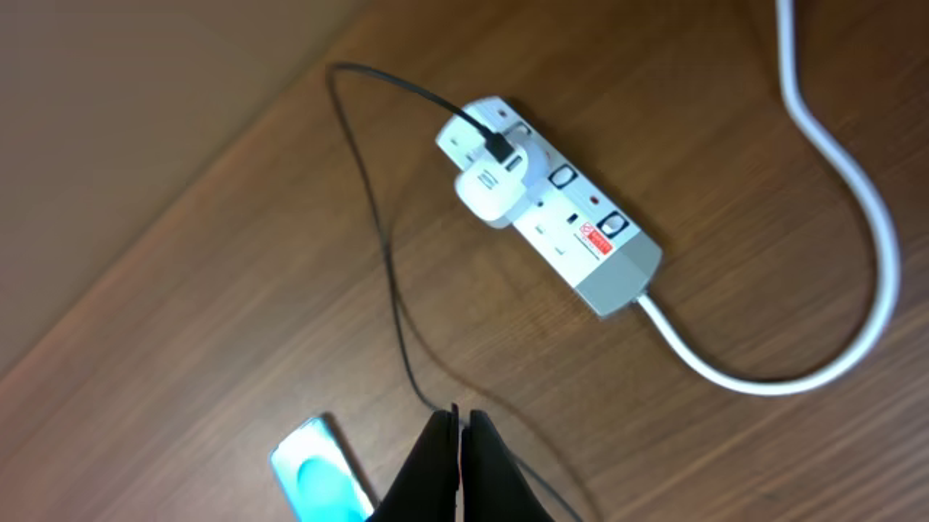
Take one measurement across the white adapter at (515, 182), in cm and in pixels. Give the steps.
Real span: about 20.6 cm
Opposite edges: (449, 120), (637, 295)
Span in pixels = sqrt((637 - 449)^2 + (295 - 120)^2) = 257 px
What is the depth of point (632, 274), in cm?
32.8
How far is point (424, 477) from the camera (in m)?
0.066
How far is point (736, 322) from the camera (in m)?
0.322
